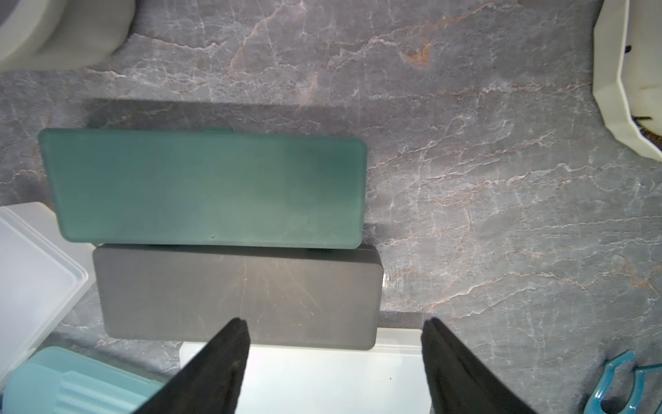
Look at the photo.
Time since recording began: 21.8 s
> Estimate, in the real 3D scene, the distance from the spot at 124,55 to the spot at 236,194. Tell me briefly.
roughly 0.111 m
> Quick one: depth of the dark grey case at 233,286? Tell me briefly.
It's roughly 0.155 m from the lens.
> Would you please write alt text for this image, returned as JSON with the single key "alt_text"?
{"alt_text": "Overhead view of rectangular cases on a grey marbled surface, with dark gripper fingers at the bottom edge"}
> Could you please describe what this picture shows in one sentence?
Seen from above, several long rectangular cases in green, grey and white lie on a grey marbled surface, with other items around the edges and two dark gripper fingers at the bottom.
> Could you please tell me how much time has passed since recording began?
21.8 s have passed since recording began.
